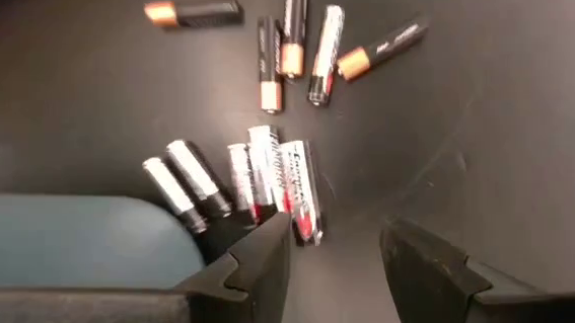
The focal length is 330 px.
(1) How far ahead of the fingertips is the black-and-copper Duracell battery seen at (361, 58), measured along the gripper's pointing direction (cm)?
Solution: 5.9 cm
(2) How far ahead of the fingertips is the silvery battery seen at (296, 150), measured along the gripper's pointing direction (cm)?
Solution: 5.2 cm
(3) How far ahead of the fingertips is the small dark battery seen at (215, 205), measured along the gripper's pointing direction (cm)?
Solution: 5.2 cm
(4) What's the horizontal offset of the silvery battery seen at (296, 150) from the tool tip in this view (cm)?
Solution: left: 1.5 cm
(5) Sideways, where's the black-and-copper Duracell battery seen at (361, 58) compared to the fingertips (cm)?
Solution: right: 1.4 cm
